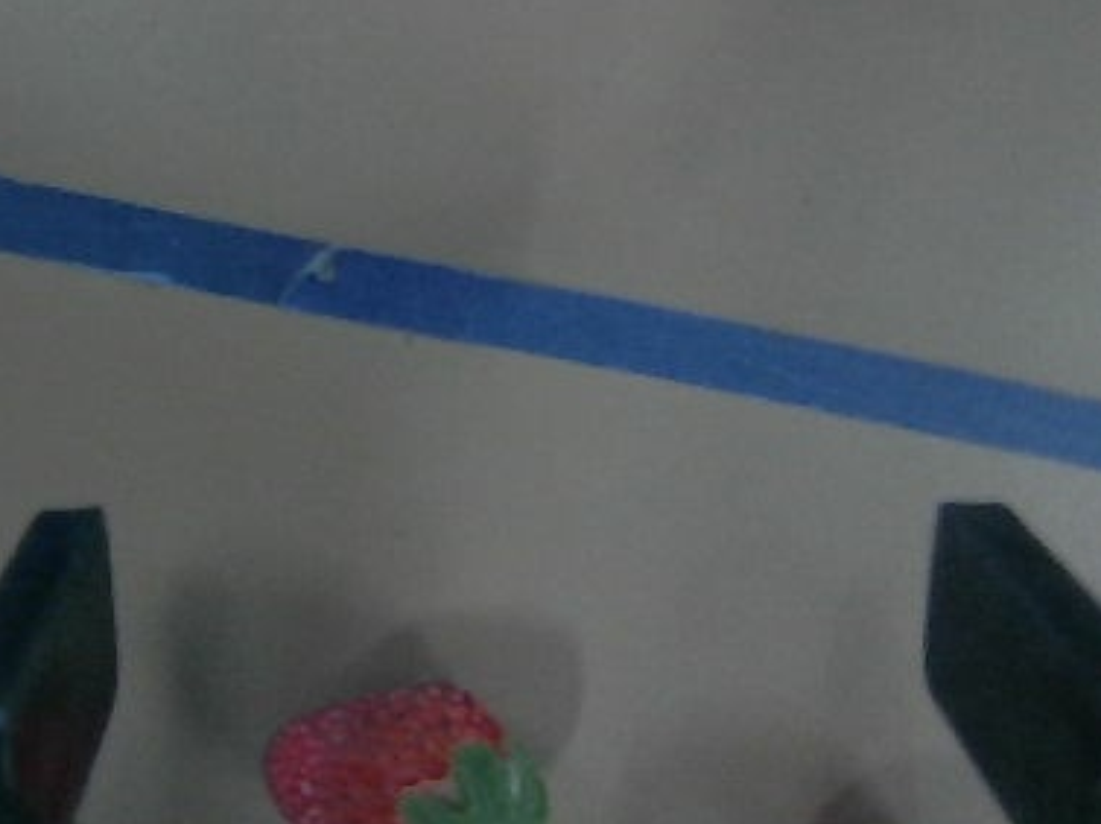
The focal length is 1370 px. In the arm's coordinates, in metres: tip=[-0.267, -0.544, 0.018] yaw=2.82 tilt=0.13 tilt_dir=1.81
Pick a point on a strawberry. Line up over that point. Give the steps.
Strawberry: at (404, 793)
Where the gripper would land: (494, 456)
Error right in the picture ≈ -0.014 m
Error up in the picture ≈ -0.032 m
Picture right, in the arm's axes = (cos(yaw), sin(yaw)) = (cos(2.82), sin(2.82)) = (-0.949, 0.316)
Picture up, in the arm's axes = (-sin(yaw), cos(yaw)) = (-0.316, -0.949)
Move = error right * picture right + error up * picture up = -0.014 * (-0.949, 0.316) + (-0.032) * (-0.316, -0.949) = (0.023, 0.026) m
Target = tip + move = (-0.267, -0.544) + (0.023, 0.026) = (-0.244, -0.518) m
Length of the move = sqrt(0.023^2 + 0.026^2) = 0.035 m
Lined up before the move (within 0.02 m)? 0.035 >= 0.02, so no
